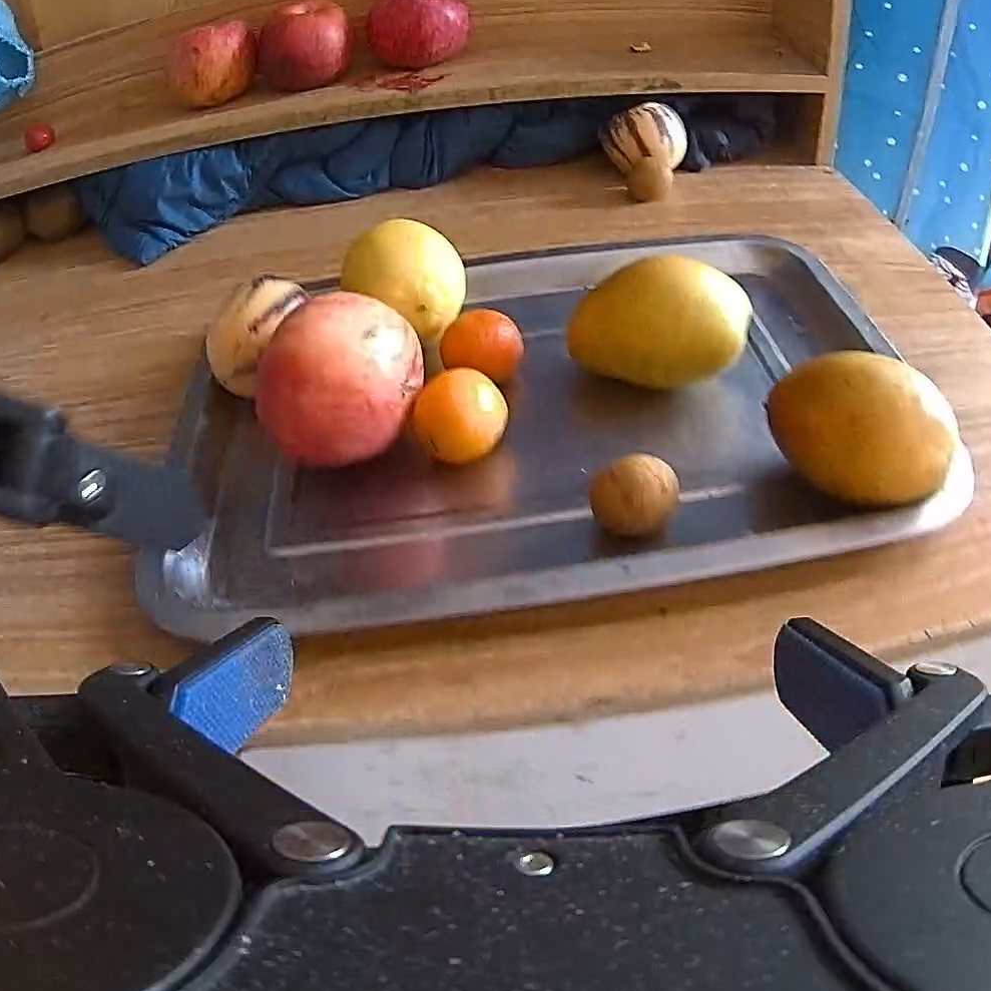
**The arm sets a ruler down so it separates the red apple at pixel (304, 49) from the small brown round fruit at pixel (637, 488). Which side of the ruler is the red apple on in the image, left or right?**
left

**Suppose each object is pasted where the other one was. Is the red apple now to the right or left of the small brown round fruit at pixel (637, 488)?**
right

**At the same range, which of the red apple or the small brown round fruit at pixel (637, 488) would return fewer points to a depth camera?**
the small brown round fruit

**Would it be accurate to say the red apple is farther from the camera than the small brown round fruit at pixel (637, 488)?**
yes

**If you resized a life-size image of the small brown round fruit at pixel (637, 488) to match the actual dimensions of the red apple, would you be shrinking it?**
no

**Would it be correct to say the small brown round fruit at pixel (637, 488) sits farther from the lens than the red apple?**
no

